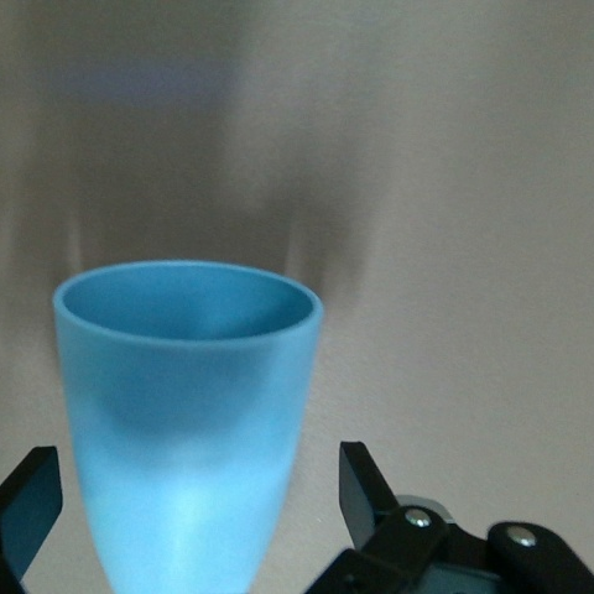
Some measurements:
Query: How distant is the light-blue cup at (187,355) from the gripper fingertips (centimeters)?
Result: Close to 6.3 centimeters.
